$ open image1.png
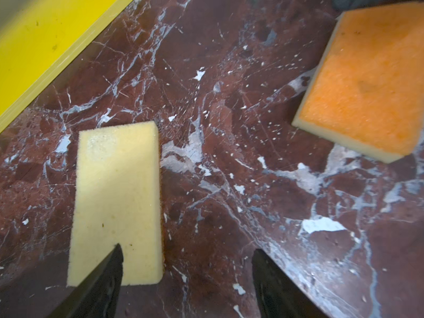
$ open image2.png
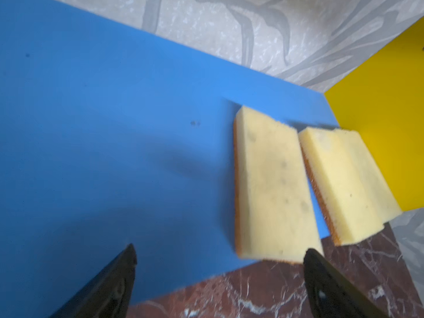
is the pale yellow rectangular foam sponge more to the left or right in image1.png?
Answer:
left
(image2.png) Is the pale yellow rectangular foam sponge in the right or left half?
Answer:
right
